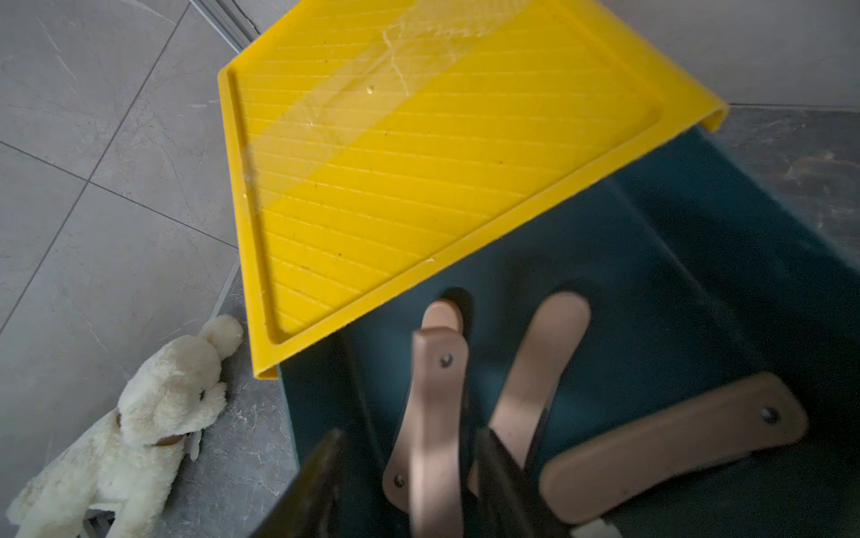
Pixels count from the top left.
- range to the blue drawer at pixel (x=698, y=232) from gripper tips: 129 mm
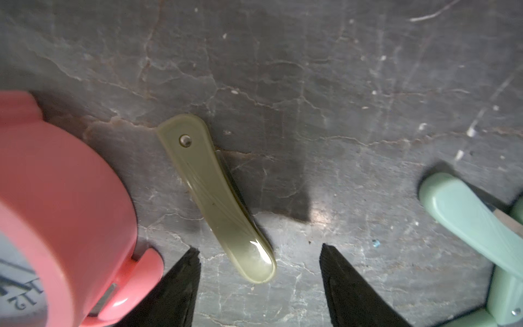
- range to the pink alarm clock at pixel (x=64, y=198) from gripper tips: 88 mm
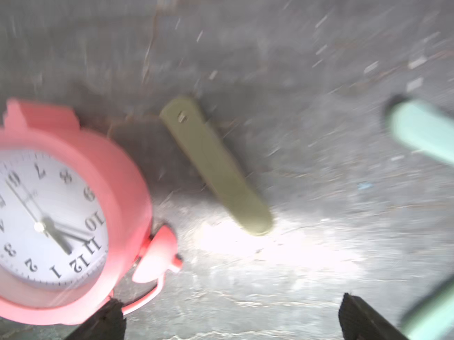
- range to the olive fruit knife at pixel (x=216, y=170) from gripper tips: 82 mm
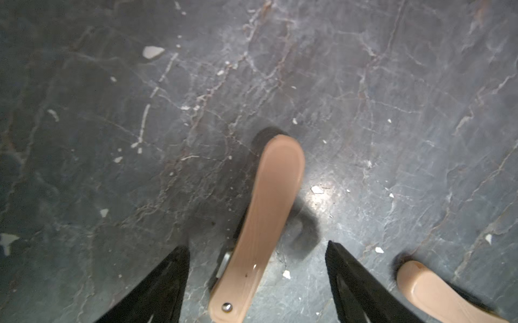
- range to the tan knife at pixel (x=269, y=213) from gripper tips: 26 mm
